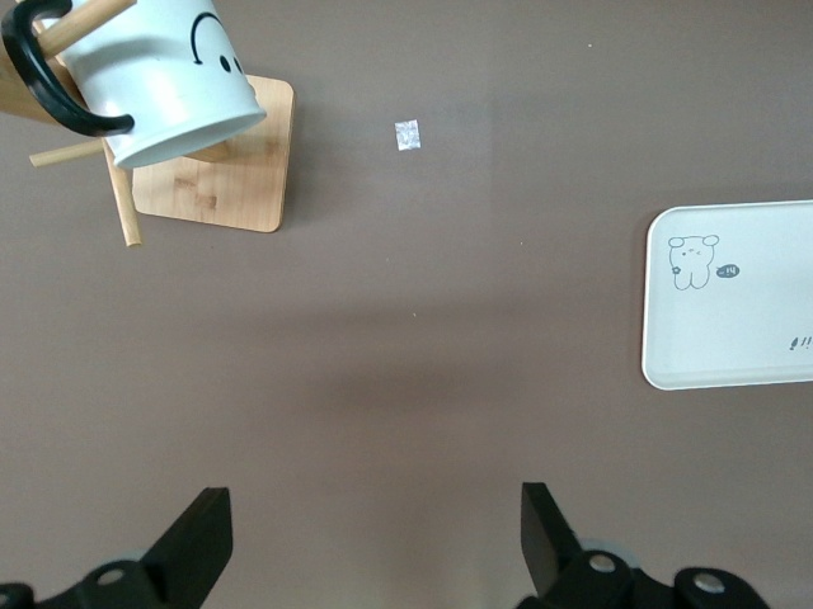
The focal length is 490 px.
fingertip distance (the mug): 239 millimetres
